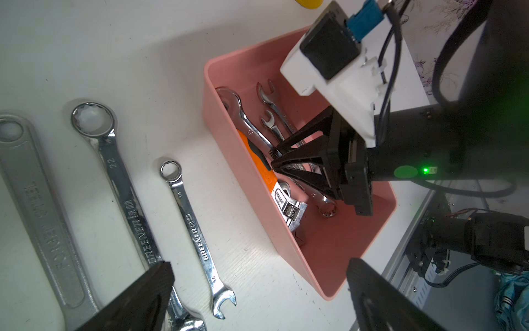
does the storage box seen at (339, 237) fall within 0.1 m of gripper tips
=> no
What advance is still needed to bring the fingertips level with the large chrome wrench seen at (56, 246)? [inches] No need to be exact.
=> 2 in forward.
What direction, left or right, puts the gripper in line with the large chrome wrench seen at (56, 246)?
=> Left!
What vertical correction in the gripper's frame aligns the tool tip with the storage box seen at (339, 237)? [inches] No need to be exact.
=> 4 in down.
